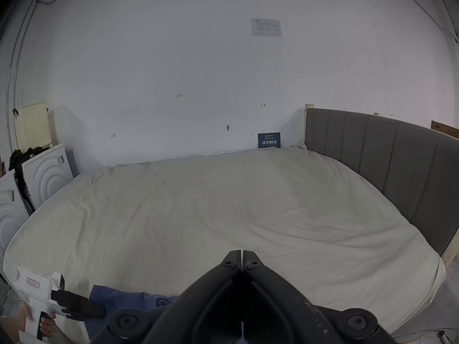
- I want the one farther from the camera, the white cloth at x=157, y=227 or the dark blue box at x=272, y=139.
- the dark blue box
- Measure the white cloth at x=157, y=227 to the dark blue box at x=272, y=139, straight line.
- 103.3 centimetres
